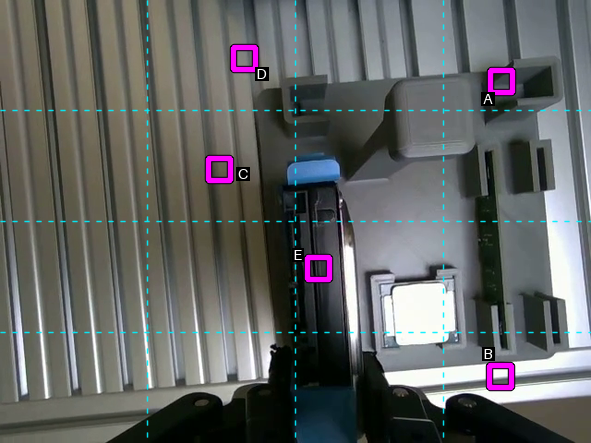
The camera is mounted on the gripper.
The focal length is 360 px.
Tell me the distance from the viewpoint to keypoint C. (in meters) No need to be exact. 0.27 m.
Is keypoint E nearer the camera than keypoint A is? Yes.
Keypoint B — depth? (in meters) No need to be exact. 0.27 m.
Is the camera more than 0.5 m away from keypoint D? No.
